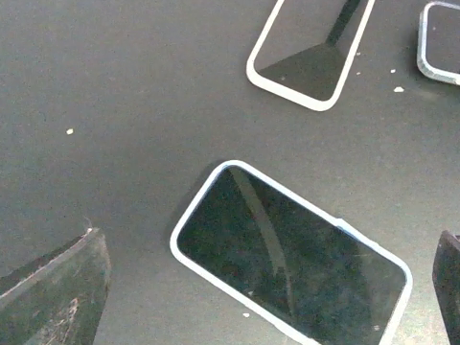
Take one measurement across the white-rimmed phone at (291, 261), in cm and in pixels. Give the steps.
Real size ≈ 15.5 cm
Edges: (194, 197), (394, 330)
Size in pixels = √((394 - 194)² + (330 - 197)²) = 240 px
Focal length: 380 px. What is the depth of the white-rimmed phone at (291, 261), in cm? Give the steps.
Depth = focal length × real size / size in pixels = 380 × 15.5 / 240 = 24.5 cm
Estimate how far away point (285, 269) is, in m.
0.243
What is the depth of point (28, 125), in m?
0.264
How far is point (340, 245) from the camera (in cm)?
25.3
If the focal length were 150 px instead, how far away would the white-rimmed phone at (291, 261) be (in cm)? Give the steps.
Depth = focal length × real size / size in pixels = 150 × 15.5 / 240 = 9.7 cm
